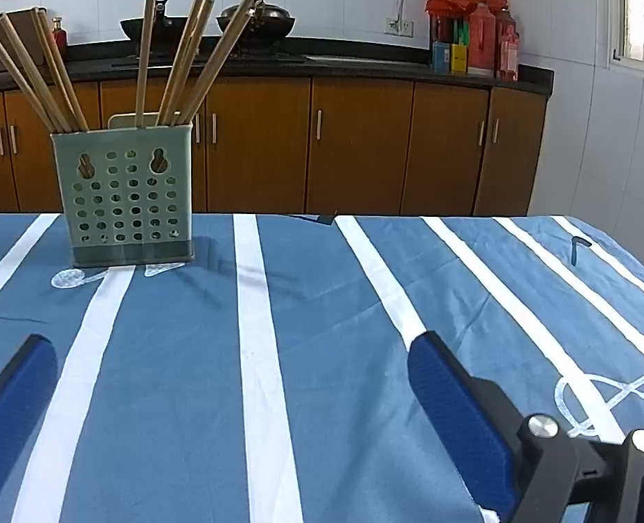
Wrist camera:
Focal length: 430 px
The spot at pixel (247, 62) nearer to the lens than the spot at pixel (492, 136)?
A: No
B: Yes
B

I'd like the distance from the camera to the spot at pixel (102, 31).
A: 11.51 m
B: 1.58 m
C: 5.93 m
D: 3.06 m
B

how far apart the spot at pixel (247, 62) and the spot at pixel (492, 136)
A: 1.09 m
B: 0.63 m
A

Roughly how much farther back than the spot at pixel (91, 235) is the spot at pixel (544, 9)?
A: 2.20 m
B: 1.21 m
B

